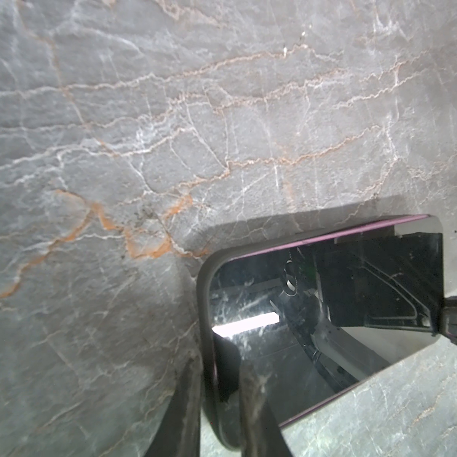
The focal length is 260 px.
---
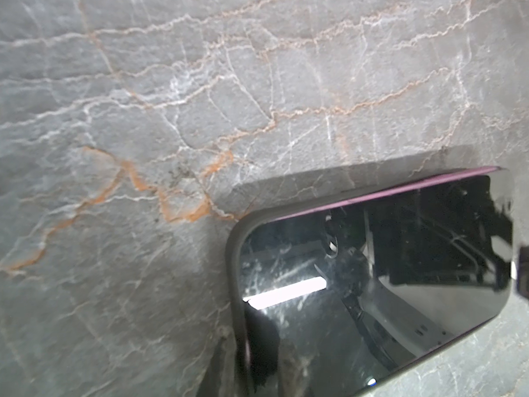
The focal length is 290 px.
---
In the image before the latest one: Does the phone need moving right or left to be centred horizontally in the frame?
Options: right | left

left

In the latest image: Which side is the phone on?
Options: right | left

right

